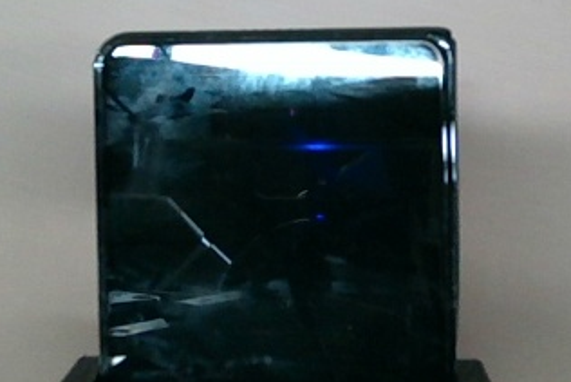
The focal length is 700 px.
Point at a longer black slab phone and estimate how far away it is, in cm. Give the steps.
Location: (279, 203)
Opposite edges: (99, 291), (455, 287)
Size in the image = √((455 − 99)² + (291 − 287)²) = 356 px
Actual size ≈ 6.7 cm
Distance = focal length × actual size ÷ size in the image = 700 × 6.7 ÷ 356 = 13.2 cm
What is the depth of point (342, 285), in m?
0.130
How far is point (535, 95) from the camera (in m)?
0.208
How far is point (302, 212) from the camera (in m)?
0.130
